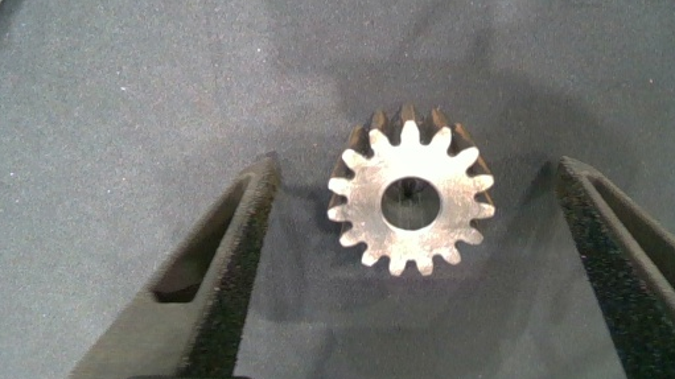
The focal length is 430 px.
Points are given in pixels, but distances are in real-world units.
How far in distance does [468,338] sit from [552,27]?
10.6 cm

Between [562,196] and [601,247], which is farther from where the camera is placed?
[562,196]

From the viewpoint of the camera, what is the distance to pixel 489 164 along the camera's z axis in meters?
0.125

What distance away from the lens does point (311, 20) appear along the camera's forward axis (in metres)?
0.116

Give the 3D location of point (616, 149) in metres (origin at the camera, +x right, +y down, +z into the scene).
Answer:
(0.082, -0.012, 0.118)

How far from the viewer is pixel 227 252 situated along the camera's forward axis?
89 mm

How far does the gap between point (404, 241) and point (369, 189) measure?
0.056ft

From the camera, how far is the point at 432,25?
11.3cm

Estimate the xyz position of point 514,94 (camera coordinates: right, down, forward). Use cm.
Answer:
(5.0, -2.7, 11.6)

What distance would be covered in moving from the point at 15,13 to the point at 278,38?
2.88 inches

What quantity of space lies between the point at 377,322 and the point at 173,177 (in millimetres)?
84

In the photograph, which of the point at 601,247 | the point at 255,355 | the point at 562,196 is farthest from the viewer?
the point at 255,355

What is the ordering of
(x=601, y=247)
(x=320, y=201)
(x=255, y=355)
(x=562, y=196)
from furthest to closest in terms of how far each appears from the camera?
(x=255, y=355)
(x=320, y=201)
(x=562, y=196)
(x=601, y=247)

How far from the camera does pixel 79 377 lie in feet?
0.220

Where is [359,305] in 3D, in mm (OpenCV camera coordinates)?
(8, 41, 150)

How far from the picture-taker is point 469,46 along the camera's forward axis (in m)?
0.113

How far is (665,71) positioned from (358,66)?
84mm

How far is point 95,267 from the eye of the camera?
157 millimetres

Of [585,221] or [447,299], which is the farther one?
[447,299]

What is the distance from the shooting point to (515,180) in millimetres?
126

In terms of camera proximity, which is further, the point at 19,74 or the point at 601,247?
the point at 19,74

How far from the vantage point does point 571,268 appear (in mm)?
135
